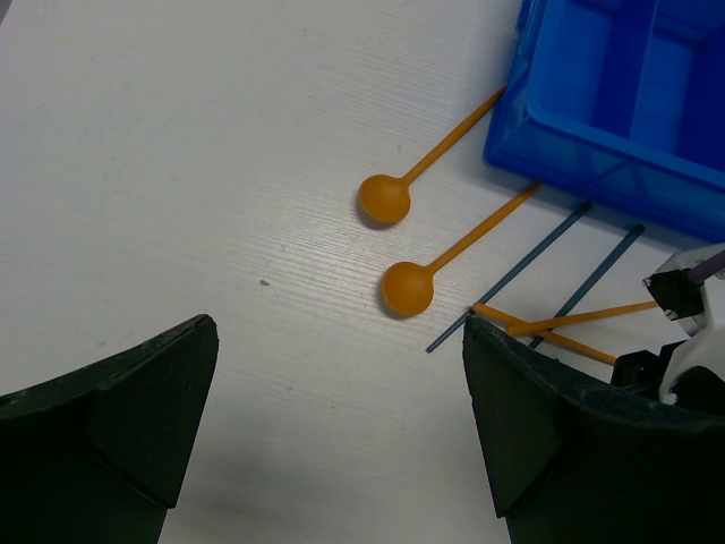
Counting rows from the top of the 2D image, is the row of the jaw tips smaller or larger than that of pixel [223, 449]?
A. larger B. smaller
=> B. smaller
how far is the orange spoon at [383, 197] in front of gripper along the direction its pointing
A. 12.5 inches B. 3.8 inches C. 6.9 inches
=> C. 6.9 inches
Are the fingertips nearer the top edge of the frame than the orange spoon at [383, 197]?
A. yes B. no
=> B. no
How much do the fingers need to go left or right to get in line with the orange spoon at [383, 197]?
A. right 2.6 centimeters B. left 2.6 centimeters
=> A. right 2.6 centimeters
